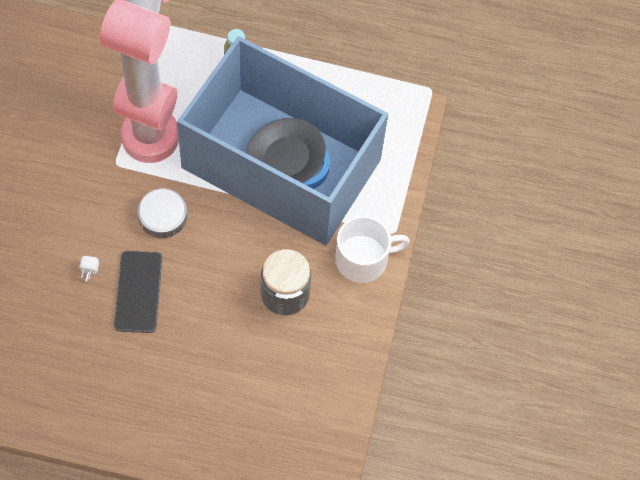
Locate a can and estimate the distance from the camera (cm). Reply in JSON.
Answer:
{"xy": [162, 213], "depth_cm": 256.9}

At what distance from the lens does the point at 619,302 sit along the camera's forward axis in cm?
323.5

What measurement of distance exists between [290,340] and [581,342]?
915mm

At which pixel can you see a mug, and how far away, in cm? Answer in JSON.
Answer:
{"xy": [365, 248], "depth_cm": 259.1}

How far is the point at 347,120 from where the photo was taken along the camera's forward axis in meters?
2.599

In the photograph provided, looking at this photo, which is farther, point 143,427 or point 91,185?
point 91,185

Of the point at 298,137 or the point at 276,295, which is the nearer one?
the point at 276,295

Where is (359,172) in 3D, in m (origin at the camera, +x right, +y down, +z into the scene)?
(0.068, -0.116, 2.538)

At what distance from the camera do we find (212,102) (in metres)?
2.599

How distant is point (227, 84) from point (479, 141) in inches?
36.71

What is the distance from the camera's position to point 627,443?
3.099m

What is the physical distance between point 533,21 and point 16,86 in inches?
54.15

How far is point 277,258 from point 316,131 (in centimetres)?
28.1

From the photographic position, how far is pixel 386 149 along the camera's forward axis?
2681mm

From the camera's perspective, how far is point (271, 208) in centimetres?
258.4

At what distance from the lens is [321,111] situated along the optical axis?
2.622 m

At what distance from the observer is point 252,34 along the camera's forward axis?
3.490m

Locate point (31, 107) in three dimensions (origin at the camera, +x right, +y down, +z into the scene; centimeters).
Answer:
(-52.6, -24.1, 268.8)

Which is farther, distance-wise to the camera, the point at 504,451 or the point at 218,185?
the point at 504,451
